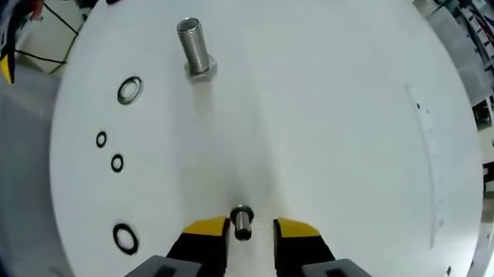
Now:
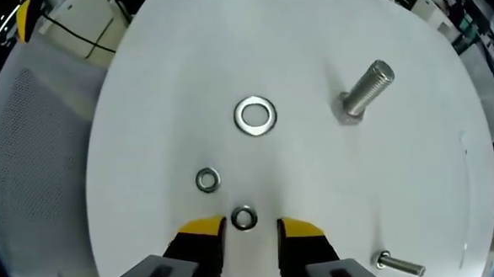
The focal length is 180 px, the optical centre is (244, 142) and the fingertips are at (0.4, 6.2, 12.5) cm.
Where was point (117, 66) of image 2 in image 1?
[70, 77]
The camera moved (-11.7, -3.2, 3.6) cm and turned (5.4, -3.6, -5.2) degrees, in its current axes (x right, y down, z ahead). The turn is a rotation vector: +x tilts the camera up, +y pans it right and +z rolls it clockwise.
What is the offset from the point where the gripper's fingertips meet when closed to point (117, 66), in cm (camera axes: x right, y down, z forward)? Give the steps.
Match in image 1: (70, 77)
Lens distortion: too large to triangulate
Depth: about 17.6 cm
Right of the camera: about -16.6 cm
Down from the camera: about -10.0 cm
Offset = (right, down, depth) - fingertips = (-16.6, -10.0, 17.6) - (0.4, 6.2, 12.5) = (-17.0, -16.2, 5.1) cm
Between the fingers? no
